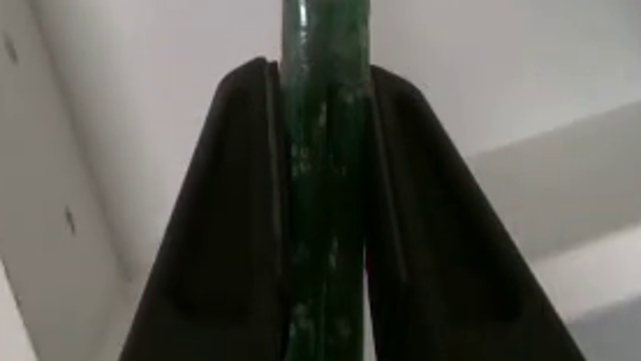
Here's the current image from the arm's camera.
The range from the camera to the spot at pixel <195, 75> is 30.8cm.
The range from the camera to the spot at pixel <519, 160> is 29.9cm.
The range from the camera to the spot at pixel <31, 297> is 19.0cm.
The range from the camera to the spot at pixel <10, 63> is 24.4cm.
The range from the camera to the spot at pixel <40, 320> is 19.3cm.
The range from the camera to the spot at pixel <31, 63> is 27.1cm.
